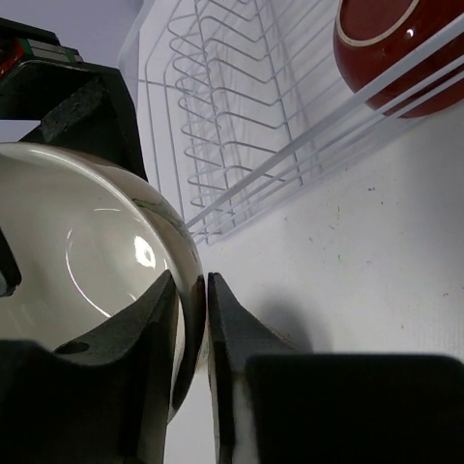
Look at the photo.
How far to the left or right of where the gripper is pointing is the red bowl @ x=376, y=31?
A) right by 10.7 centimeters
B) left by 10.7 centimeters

A

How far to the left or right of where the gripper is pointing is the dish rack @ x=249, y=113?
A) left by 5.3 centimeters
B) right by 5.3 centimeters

B

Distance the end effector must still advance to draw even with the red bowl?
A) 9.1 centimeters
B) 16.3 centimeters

B

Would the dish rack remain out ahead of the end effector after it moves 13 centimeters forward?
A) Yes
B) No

A

